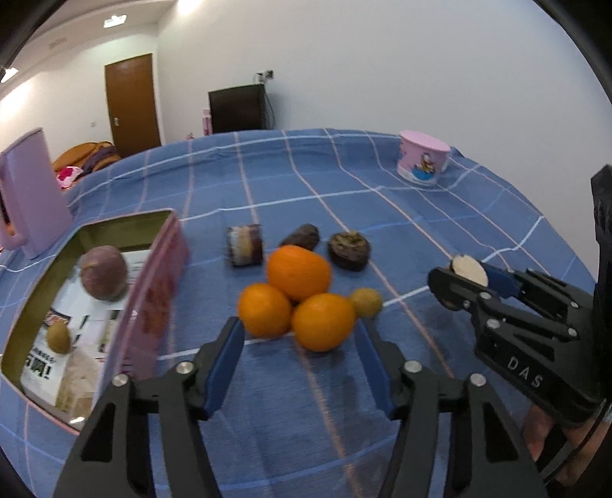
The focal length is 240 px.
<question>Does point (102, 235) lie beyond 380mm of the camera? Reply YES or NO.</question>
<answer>NO</answer>
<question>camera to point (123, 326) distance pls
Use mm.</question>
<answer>102</answer>
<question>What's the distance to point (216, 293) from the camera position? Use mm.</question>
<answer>178</answer>
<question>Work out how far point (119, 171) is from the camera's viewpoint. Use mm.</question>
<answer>323</answer>
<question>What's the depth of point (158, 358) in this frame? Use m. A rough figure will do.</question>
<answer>0.13</answer>
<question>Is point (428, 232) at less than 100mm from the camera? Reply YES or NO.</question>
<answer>NO</answer>
